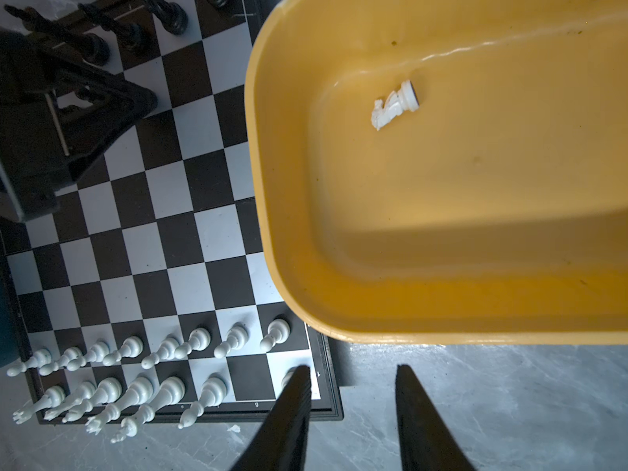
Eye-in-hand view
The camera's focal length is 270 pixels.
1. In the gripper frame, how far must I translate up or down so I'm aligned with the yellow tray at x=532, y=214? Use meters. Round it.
0.02 up
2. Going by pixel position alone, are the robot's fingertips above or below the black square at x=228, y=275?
below
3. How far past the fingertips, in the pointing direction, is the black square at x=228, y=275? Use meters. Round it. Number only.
0.10
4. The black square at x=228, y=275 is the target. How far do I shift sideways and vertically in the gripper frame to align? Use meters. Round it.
0.09 left, 0.03 down
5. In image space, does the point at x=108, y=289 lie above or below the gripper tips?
above
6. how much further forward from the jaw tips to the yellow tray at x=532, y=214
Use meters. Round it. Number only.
0.09
